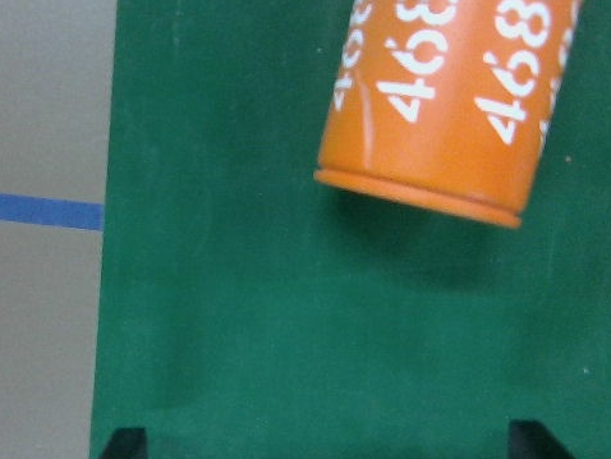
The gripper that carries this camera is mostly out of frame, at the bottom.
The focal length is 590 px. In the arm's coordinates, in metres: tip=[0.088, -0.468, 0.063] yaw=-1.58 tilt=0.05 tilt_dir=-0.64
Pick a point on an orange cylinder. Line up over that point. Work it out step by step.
Orange cylinder: at (469, 0)
Where the gripper would land: (323, 437)
Offset right in the picture ~ 0.026 m
Offset up in the picture ~ 0.103 m
Picture right, in the arm's axes = (cos(yaw), sin(yaw)) = (cos(-1.58), sin(-1.58)) = (-0.009, -1.000)
Picture up, in the arm's axes = (-sin(yaw), cos(yaw)) = (1.000, -0.009)
Move = offset right * picture right + offset up * picture up = 0.026 * (-0.009, -1.000) + 0.103 * (1.000, -0.009) = (0.103, -0.027) m
Goal = tip + move = (0.088, -0.468) + (0.103, -0.027) = (0.191, -0.495) m
Distance to move = sqrt(0.103**2 + (-0.027)**2) = 0.106 m
Lined up to begin with (within 0.02 m)? 0.106 >= 0.02, so no
